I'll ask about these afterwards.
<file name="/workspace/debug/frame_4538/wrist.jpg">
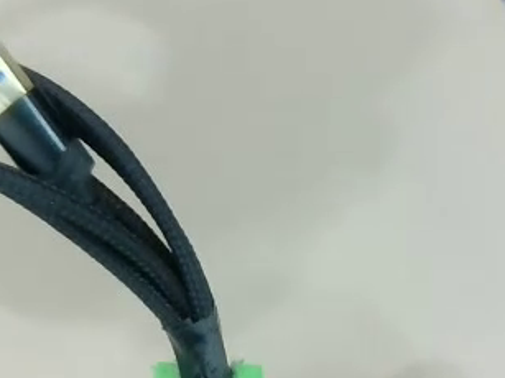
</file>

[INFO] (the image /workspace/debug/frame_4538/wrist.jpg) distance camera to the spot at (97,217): 126 mm.
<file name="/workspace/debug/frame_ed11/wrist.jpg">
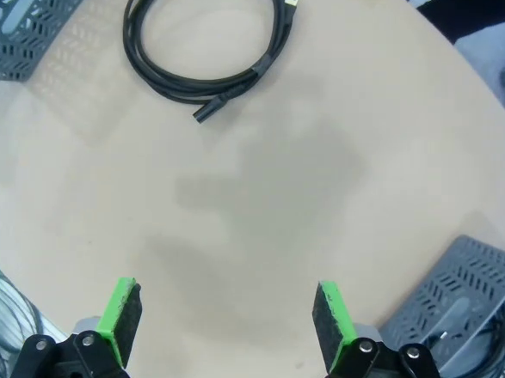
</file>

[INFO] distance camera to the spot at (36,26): 248 mm.
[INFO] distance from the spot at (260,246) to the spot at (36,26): 348 mm.
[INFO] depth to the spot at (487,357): 292 mm.
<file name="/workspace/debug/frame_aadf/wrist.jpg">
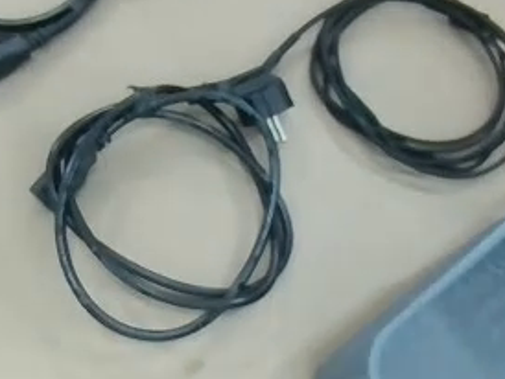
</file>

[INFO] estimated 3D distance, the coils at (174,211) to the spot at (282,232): 71 mm.
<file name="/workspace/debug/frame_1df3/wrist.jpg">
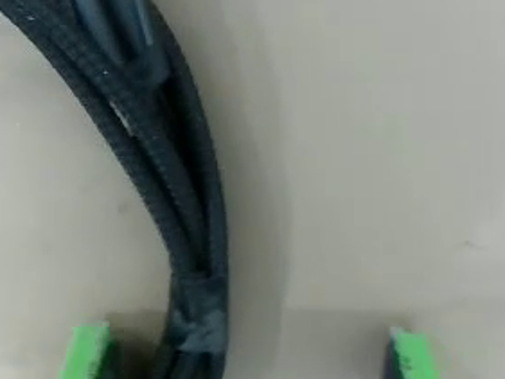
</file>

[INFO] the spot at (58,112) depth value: 130 mm.
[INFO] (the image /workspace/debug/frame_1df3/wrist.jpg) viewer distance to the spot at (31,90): 129 mm.
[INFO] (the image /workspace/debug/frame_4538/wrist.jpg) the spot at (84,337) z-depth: 321 mm.
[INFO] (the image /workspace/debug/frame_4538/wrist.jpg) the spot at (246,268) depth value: 316 mm.
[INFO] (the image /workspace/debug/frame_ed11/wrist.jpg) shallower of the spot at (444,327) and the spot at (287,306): The spot at (444,327).
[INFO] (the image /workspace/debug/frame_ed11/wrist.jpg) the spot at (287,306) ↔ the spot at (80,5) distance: 428 mm.
